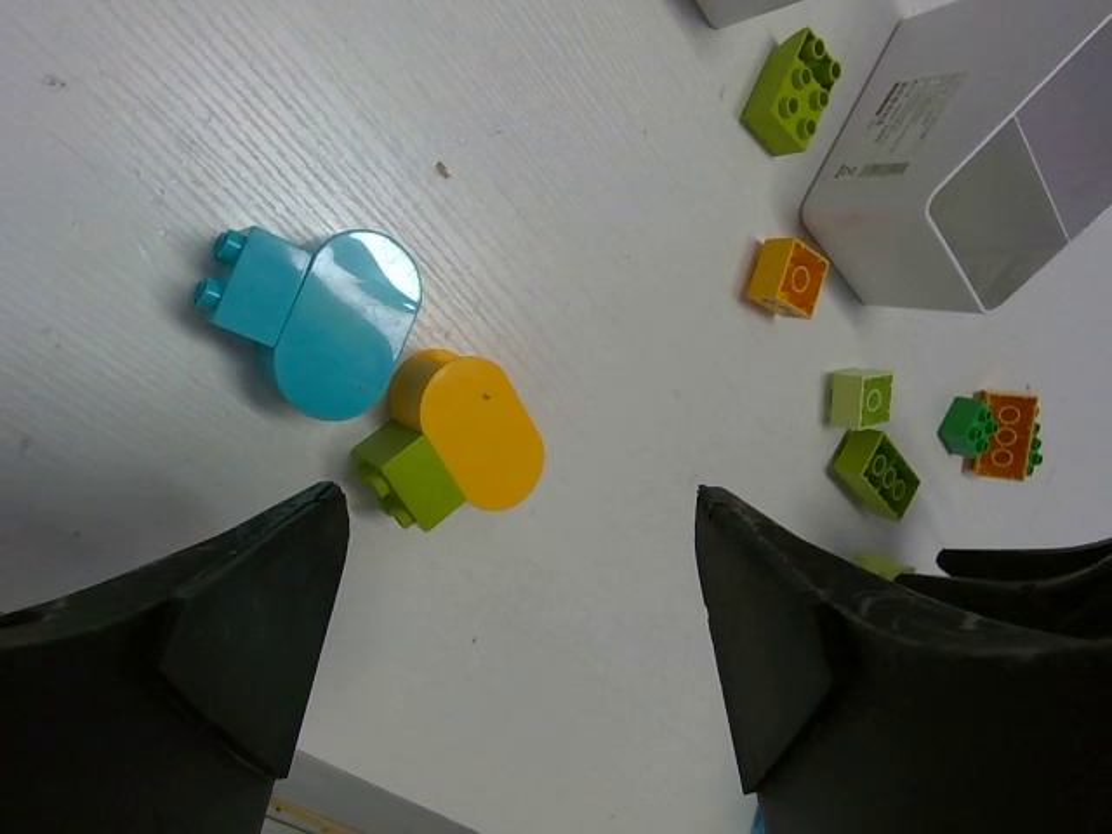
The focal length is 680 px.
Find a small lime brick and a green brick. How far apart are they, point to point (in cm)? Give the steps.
Small lime brick: at (859, 391), depth ≈ 39.1 cm
Green brick: at (786, 105), depth ≈ 31.7 cm
Difference across the image ≈ 14.8 cm
Depth difference = 39.1 − 31.7 = 7.4 cm
Straight-line distance = √(difference across the image² + depth difference²) = √(14.8² + 7.4²) = 16.5 cm
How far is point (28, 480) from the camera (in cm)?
20.6
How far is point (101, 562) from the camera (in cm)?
22.1
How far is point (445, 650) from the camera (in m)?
0.297
